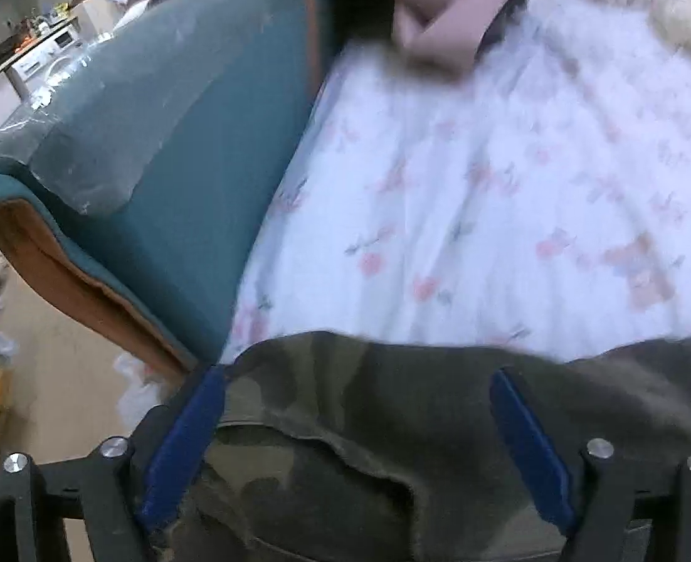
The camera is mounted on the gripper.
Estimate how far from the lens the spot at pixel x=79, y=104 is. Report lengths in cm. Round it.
13

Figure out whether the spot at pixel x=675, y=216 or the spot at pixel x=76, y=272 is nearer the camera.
spot at pixel x=76, y=272

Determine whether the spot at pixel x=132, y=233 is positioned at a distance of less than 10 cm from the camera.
No

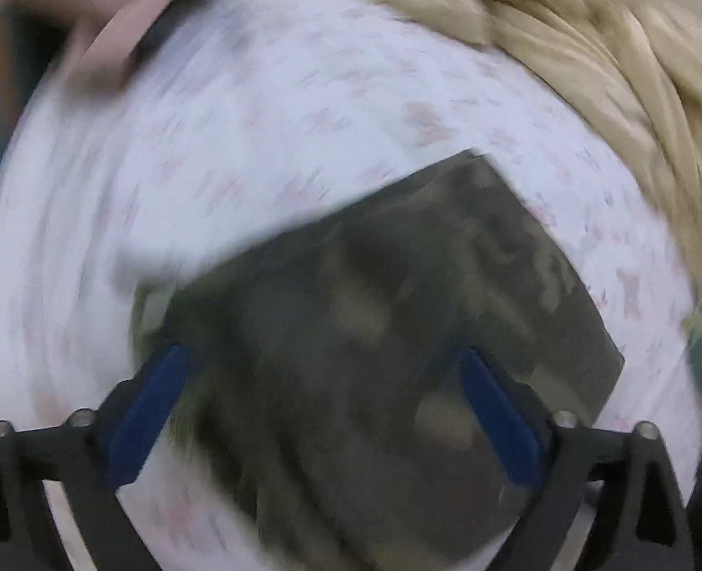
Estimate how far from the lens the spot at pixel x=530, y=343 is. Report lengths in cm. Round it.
24

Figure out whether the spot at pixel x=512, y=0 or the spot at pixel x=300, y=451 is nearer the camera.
spot at pixel x=300, y=451

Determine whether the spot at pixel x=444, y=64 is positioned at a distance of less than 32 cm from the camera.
No

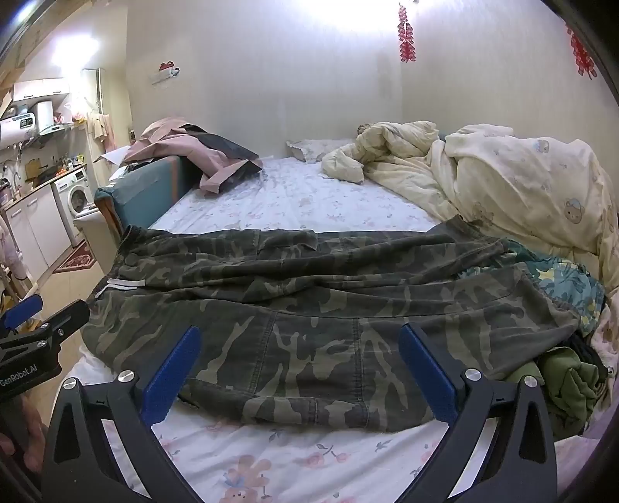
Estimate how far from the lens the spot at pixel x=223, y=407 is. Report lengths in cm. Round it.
24

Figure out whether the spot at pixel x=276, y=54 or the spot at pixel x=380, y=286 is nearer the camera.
spot at pixel x=380, y=286

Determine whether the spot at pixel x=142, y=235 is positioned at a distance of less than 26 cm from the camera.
No

